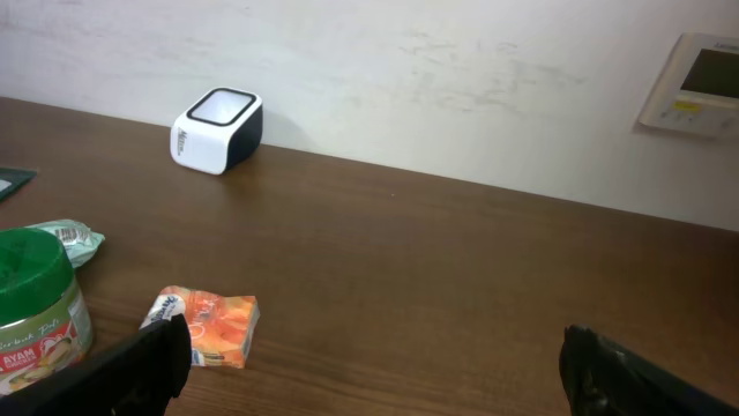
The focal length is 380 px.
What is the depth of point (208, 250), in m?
0.381
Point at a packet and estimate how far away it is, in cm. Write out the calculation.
Location: (222, 317)
Opposite edges: (194, 364), (204, 292)
Size in pixels = √((204 − 194)² + (364 − 292)²) = 73 px
True size ≈ 5.3 cm
Distance = focal length × true size ÷ size in pixels = 380 × 5.3 ÷ 73 = 27.6 cm
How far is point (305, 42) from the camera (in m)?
0.556
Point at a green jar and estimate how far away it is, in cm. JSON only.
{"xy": [44, 317], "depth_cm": 21.5}
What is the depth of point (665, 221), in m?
0.599
